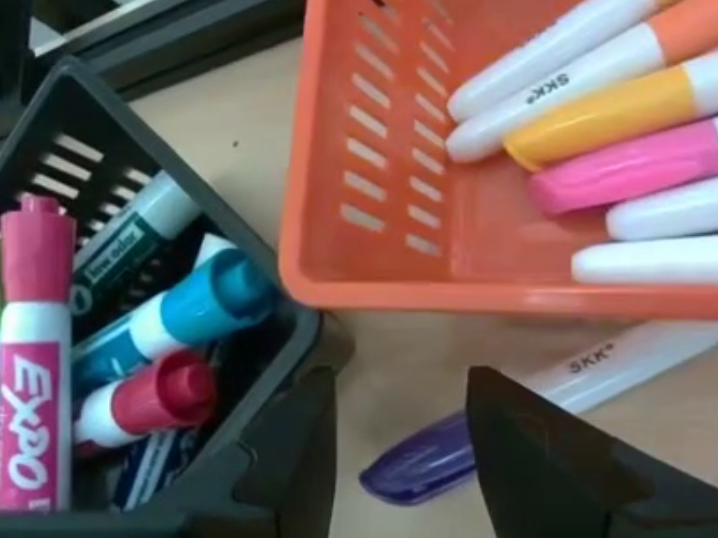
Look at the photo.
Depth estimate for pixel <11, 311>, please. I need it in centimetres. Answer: 14 cm
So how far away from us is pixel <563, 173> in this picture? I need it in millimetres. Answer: 130 mm
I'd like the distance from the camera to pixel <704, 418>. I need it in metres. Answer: 0.12 m
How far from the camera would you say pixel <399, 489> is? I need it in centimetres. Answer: 14 cm
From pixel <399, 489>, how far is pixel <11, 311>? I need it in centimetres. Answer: 11 cm
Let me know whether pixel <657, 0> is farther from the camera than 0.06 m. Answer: yes
